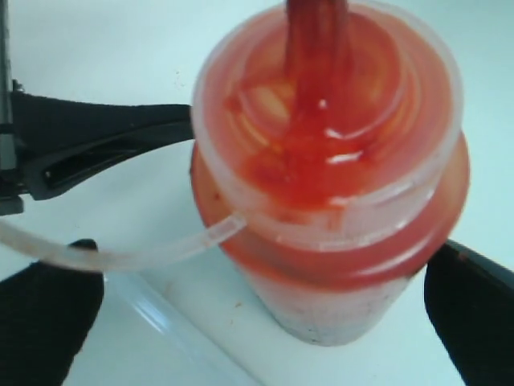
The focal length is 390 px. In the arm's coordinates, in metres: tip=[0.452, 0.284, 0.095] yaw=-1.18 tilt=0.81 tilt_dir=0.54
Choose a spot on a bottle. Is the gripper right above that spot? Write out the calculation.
Bottle: pixel (336, 241)
Going straight down, the gripper lands at: (262, 288)
Offset right in the image ≈ 0.020 m
Offset up in the image ≈ 0.002 m
Image right, in the arm's axes = (cos(yaw), sin(yaw)) = (cos(-1.18), sin(-1.18)) = (0.381, -0.925)
Image up, in the arm's axes = (-sin(yaw), cos(yaw)) = (0.925, 0.381)
Move = offset right × image right + offset up × image up = 0.020 × (0.381, -0.925) + 0.002 × (0.925, 0.381) = (0.009, -0.018) m
New position = tip + move = (0.452, 0.284) + (0.009, -0.018) = (0.461, 0.266) m
Distance to move = √(0.009² + (-0.018)²) = 0.02012 m
Lined up (within 0.02 m)? 0.02012 ≥ 0.02, so no
